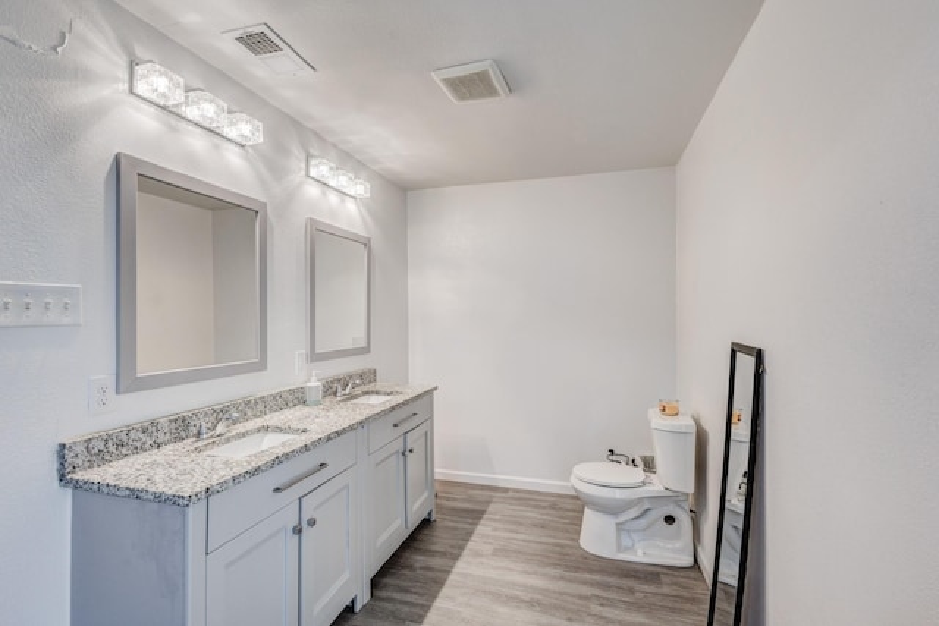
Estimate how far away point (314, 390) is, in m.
2.410
